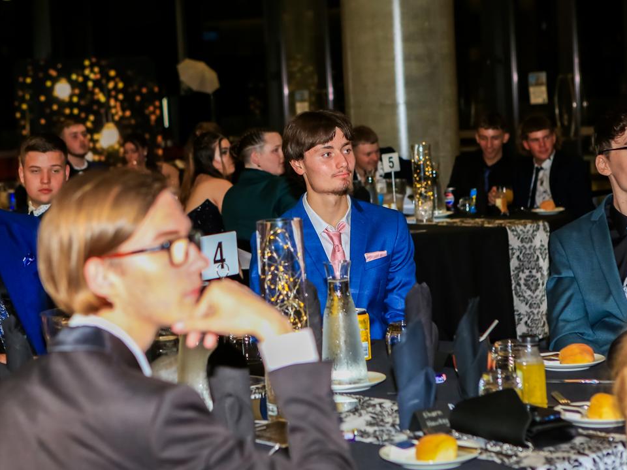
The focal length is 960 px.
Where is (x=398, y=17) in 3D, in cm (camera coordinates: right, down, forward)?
(75, -194, 860)

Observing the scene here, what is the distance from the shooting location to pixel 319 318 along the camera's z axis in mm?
2338

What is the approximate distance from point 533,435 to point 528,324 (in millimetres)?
4225

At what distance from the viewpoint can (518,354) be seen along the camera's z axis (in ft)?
7.05

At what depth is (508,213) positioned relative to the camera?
21.6ft

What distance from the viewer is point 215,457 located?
4.23 ft

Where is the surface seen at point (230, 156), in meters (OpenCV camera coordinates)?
(-0.60, -0.56, 6.96)

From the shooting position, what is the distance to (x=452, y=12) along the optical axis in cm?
884

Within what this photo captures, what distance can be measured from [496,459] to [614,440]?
260 mm

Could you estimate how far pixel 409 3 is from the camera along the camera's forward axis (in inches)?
338

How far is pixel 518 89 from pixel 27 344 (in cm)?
931

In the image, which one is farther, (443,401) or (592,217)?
(592,217)

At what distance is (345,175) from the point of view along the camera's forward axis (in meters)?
3.59

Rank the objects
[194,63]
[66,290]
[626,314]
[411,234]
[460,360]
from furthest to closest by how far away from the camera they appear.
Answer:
[194,63] > [411,234] > [626,314] > [460,360] > [66,290]

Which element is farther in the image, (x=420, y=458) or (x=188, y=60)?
(x=188, y=60)

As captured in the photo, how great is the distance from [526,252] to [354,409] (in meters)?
3.96

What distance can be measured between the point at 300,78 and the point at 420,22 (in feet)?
12.8

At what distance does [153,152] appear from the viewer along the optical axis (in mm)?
9974

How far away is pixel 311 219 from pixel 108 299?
221 centimetres

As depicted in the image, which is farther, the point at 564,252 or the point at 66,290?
the point at 564,252

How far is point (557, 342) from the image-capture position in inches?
117

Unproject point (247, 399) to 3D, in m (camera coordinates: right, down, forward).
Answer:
(-0.13, 0.32, 1.87)

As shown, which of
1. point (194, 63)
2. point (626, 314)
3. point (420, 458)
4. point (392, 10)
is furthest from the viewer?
point (194, 63)
